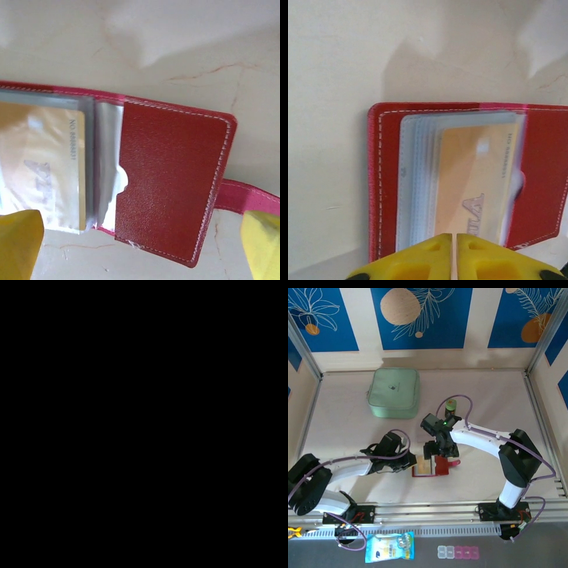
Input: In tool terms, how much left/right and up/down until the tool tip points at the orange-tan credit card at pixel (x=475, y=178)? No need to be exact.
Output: right: 10 mm / up: 9 mm
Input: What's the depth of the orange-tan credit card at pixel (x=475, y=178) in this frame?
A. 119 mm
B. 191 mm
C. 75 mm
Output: A
